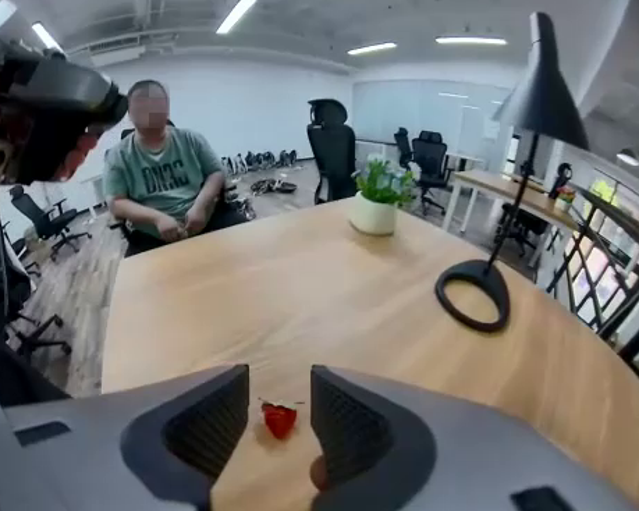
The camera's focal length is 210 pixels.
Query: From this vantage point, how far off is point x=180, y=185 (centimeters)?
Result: around 84.1cm
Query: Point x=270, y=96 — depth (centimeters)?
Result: around 436.5cm
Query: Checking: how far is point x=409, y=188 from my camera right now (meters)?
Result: around 0.462m
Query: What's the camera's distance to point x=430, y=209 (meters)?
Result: around 2.989m
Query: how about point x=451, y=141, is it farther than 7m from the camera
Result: no
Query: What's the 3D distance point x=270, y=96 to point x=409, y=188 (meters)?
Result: around 5.557m
